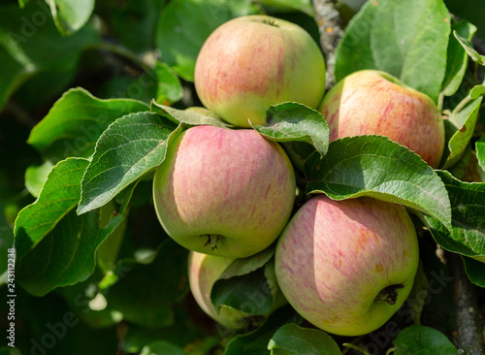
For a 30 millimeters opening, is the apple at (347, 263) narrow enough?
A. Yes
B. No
B
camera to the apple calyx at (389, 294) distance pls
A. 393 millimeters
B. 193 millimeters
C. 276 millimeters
A
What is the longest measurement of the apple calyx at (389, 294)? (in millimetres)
15 millimeters
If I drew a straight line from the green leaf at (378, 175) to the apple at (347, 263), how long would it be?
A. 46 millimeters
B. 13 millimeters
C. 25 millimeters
A
